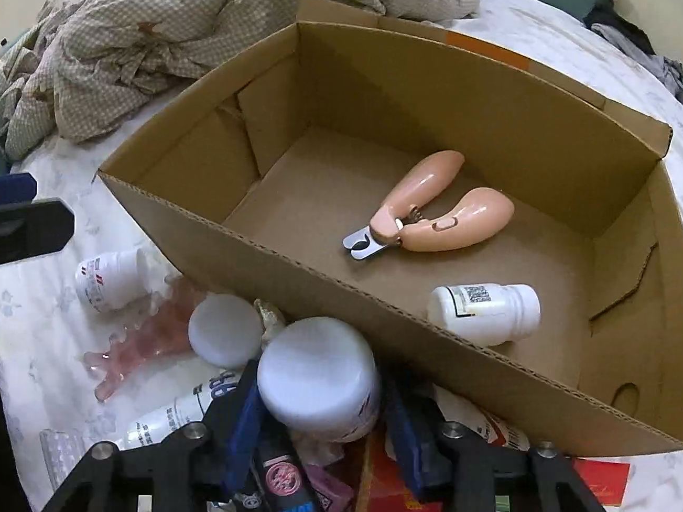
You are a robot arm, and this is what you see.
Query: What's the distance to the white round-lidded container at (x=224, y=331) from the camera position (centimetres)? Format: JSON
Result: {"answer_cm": 13.0}
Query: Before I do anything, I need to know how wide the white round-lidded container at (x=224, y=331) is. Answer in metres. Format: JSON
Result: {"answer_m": 0.032}
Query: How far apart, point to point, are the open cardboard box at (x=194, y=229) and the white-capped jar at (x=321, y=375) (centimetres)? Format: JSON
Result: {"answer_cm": 6.6}
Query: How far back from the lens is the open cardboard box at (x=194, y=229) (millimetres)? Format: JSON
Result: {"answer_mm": 107}
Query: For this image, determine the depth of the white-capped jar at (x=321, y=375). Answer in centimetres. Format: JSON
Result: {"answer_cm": 9.4}
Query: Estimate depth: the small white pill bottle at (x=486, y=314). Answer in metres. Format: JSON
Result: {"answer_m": 0.143}
